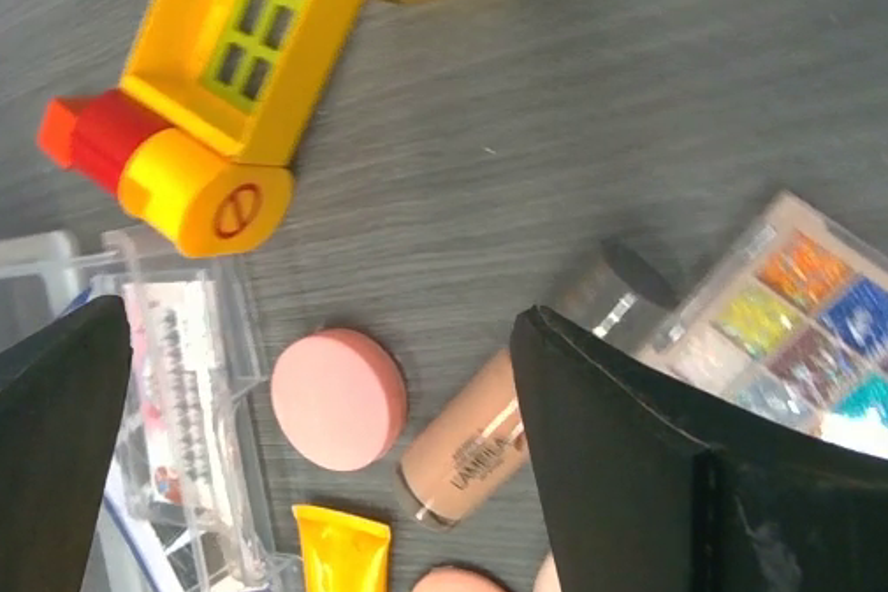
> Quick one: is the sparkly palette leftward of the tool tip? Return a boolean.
False
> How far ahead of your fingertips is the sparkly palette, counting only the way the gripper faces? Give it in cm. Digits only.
3.1
